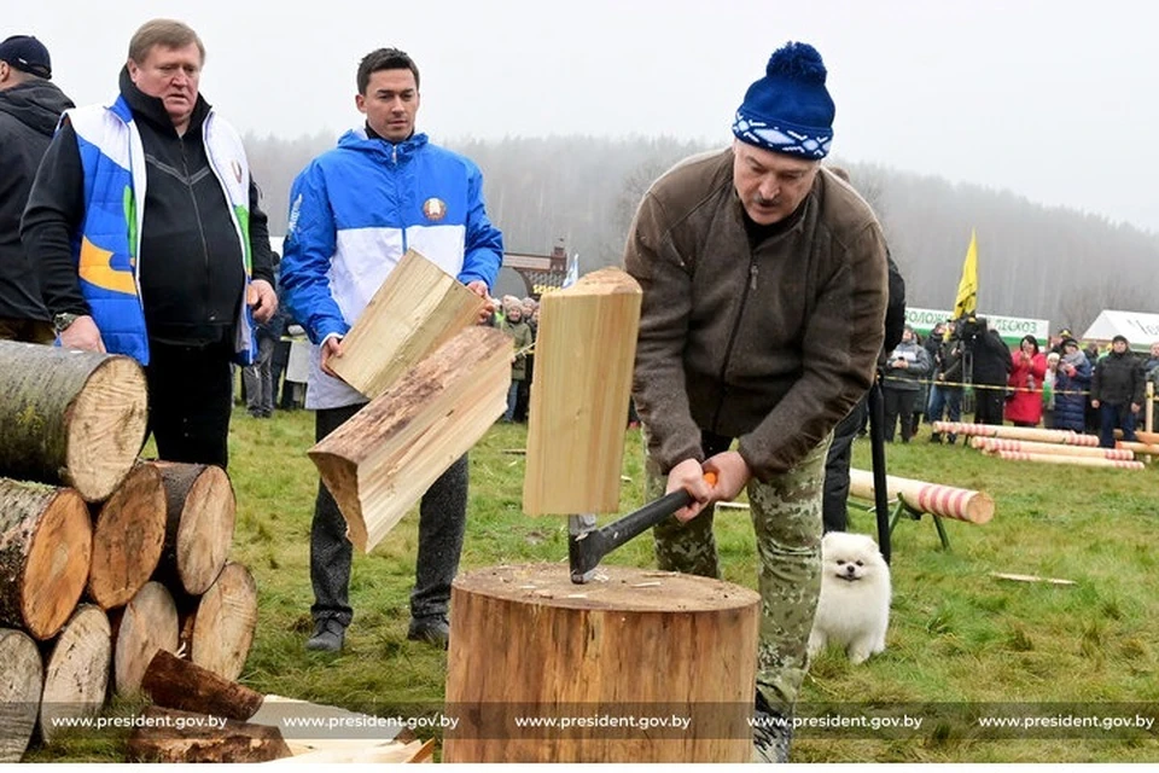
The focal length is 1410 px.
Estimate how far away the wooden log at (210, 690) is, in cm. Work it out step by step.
Opposite edges: (146, 668), (252, 717)
True span ≈ 34.9 cm
Span in the image = √((252 - 146)² + (717 - 668)²) = 117 px
Distance from the camera = focal length · true span / span in the image = 1410 · 34.9 / 117 = 420.6 cm
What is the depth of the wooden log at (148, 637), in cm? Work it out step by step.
Opposite edges: (140, 589), (138, 696)
True span ≈ 34.1 cm
Span in the image = √((140 - 138)² + (696 - 589)²) = 107 px
Distance from the camera = focal length · true span / span in the image = 1410 · 34.1 / 107 = 449.4 cm
